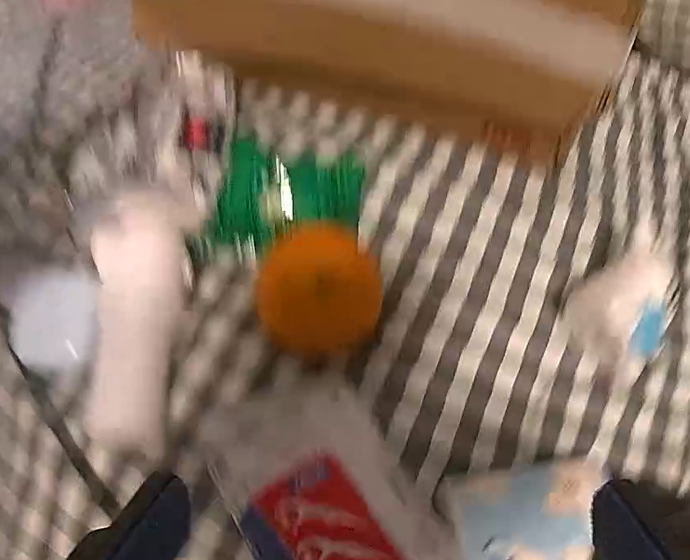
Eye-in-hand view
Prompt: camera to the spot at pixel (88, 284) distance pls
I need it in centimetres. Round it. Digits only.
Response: 19

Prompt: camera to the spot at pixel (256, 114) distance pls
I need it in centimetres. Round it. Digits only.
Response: 27

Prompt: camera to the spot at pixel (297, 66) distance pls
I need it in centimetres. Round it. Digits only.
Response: 25

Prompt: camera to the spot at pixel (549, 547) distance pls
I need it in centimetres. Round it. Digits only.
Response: 16

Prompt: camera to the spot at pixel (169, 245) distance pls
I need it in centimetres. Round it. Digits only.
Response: 21

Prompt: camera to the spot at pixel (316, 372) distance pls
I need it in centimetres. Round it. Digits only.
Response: 20

